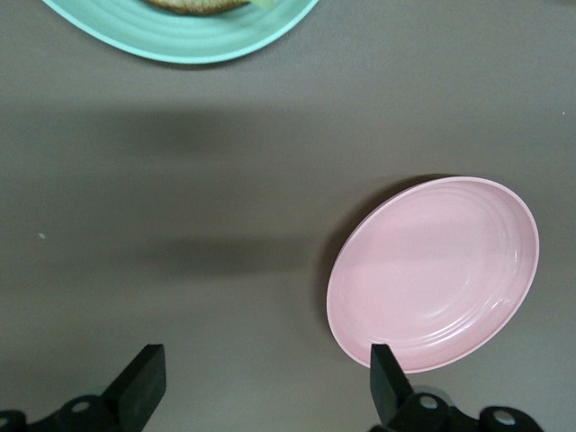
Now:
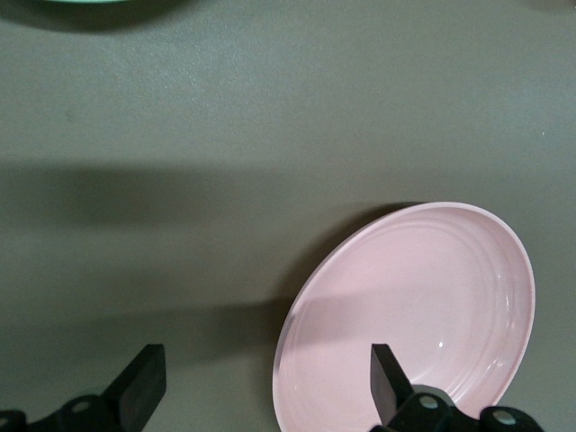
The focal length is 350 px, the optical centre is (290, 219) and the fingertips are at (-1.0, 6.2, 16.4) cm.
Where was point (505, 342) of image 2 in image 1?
[512, 285]
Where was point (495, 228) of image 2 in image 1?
[509, 199]
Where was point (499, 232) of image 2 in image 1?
[513, 203]
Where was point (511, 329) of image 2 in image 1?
[518, 275]
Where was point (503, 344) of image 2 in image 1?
[510, 286]
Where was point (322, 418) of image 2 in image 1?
[360, 327]
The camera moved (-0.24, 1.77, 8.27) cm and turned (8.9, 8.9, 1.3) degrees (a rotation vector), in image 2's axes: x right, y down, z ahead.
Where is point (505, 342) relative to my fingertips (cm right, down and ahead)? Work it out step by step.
Same point in image 1: (512, 285)
Lens distortion: small
With the camera's turn undone = (512, 285) rotated by (-8.9, -8.9, -1.3) degrees = (451, 331)
Shift in x = 451 − 505 = -54 px
Pixels from centre = 451 − 290 = 161 px
Depth = (focal length × move right − pixels from centre × move ahead) / shift = (350 × (-0.24) − 161 × 8.27) / (-54) = (-84 − 1331.47) / (-54) = -1415.47 / (-54) = 26.2 cm
Right of the camera ≈ 16.3 cm
Down from the camera ≈ 9.3 cm
Offset = (right, down, depth) − fingertips = (16.3, 9.3, 26.2) − (-1.0, 6.2, 16.4) = (17.3, 3.1, 9.8) cm
Between the fingers? no
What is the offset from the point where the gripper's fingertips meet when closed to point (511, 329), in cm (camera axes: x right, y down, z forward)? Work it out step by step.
Same point in image 1: (518, 275)
Lens distortion: small
With the camera's turn undone = (518, 275) rotated by (-8.9, -8.9, -1.3) degrees = (455, 321)
Shift in x = 455 − 511 = -56 px
Pixels from centre = 455 − 290 = 165 px
Depth = (focal length × move right − pixels from centre × move ahead) / shift = (350 × (-0.24) − 165 × 8.27) / (-56) = (-84 − 1364.55) / (-56) = -1448.55 / (-56) = 25.9 cm
Right of the camera ≈ 16.5 cm
Down from the camera ≈ 8.3 cm
Offset = (right, down, depth) − fingertips = (16.5, 8.3, 25.9) − (-1.0, 6.2, 16.4) = (17.5, 2.1, 9.5) cm
Between the fingers? no
